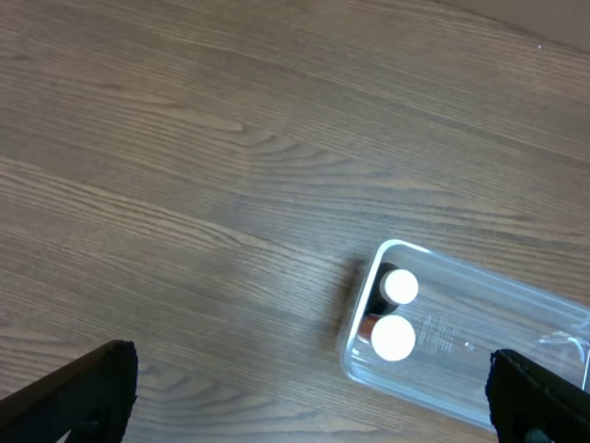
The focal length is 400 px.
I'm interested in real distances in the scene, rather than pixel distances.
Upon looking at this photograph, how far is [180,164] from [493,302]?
400 mm

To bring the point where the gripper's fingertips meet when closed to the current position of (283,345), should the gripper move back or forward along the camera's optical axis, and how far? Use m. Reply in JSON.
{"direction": "forward", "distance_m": 0.339}

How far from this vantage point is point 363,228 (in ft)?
1.526

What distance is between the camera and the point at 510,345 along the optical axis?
0.455 m

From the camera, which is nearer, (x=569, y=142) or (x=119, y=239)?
(x=119, y=239)

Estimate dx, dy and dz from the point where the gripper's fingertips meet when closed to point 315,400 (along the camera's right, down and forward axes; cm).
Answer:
(1.9, 15.8, 33.2)

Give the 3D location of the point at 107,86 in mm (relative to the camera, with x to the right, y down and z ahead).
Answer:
(-217, -156, 470)

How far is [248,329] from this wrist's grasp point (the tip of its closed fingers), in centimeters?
35.4

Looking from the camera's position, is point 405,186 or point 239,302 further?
point 405,186

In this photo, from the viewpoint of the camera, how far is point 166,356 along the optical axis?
0.423 m

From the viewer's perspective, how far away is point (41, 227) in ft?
1.432

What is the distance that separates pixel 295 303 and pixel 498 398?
0.361 m

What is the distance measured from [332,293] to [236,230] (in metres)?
0.129

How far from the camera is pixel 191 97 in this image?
1.563ft

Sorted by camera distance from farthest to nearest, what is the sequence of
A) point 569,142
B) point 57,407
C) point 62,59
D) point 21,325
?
point 569,142 → point 62,59 → point 21,325 → point 57,407

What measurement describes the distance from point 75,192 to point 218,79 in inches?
8.14

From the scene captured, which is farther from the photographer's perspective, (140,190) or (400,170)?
(400,170)

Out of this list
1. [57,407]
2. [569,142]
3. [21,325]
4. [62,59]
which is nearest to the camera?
[57,407]

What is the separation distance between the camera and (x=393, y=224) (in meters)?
0.469

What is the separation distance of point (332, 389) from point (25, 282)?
0.344 metres

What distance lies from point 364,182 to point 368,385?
22.8cm

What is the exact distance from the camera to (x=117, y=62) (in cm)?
47.7

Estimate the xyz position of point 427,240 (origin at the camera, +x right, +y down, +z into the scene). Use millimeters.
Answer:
(157, 23, 469)

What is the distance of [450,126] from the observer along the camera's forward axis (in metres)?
0.498

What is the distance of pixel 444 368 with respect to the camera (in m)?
0.444

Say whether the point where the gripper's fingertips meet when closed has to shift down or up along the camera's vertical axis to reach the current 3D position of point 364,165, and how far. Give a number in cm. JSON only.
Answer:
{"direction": "up", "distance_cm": 10.1}

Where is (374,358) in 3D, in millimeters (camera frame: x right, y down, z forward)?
(88, 152, 439)
